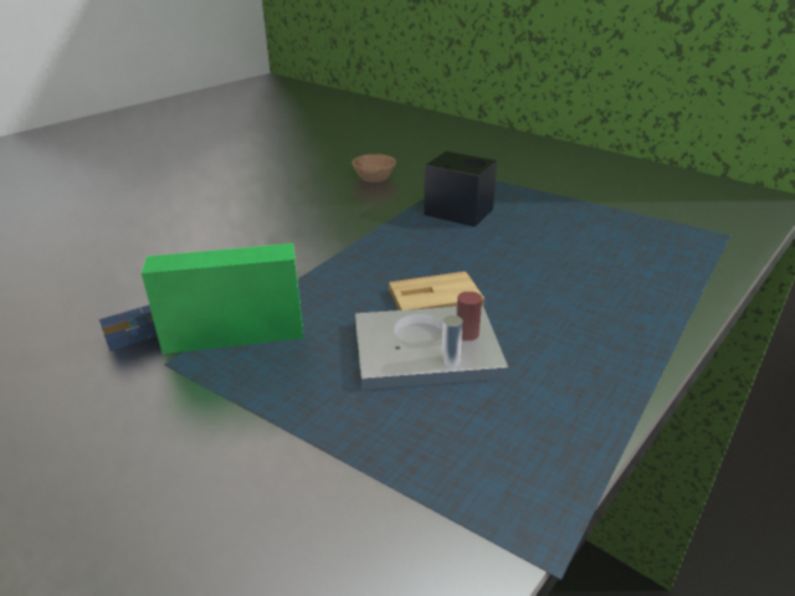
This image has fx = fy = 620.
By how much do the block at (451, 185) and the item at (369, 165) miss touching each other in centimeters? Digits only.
9
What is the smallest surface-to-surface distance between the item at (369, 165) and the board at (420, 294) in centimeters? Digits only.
27
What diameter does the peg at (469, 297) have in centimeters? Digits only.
2
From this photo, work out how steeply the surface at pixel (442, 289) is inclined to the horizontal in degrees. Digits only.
0
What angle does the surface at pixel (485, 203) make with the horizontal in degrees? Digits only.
90
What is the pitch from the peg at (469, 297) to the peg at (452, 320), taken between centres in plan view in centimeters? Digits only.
4
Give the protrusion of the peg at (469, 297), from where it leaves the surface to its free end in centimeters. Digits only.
4
